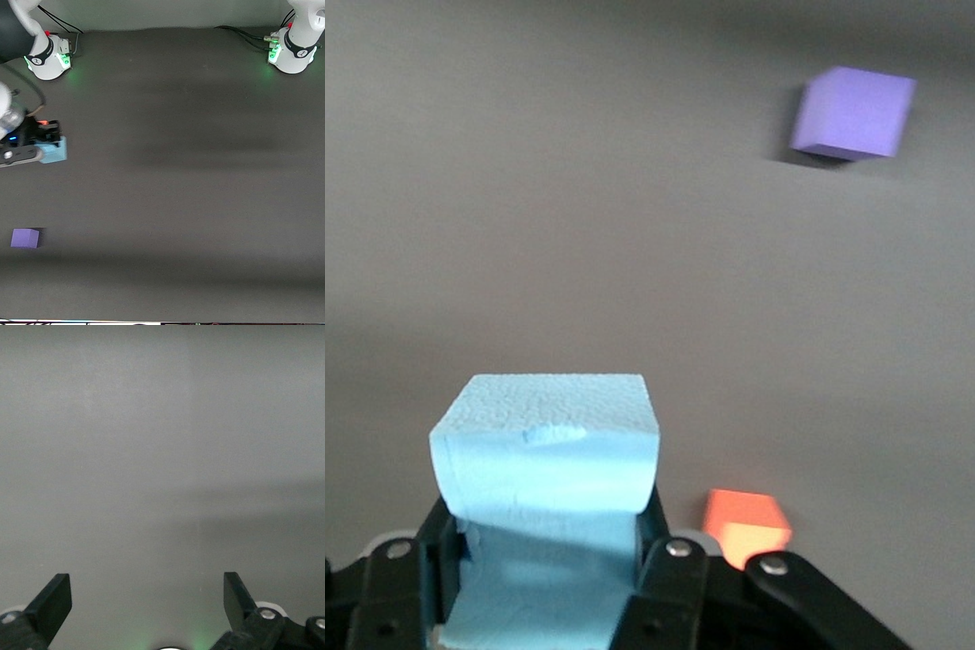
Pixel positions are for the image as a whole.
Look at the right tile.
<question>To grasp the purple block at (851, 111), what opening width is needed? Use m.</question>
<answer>0.090 meters</answer>
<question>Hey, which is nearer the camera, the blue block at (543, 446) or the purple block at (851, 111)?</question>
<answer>the blue block</answer>
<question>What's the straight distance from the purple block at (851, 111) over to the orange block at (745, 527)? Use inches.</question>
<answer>15.4 inches</answer>
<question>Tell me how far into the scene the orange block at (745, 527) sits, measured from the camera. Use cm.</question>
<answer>51.9 centimeters</answer>
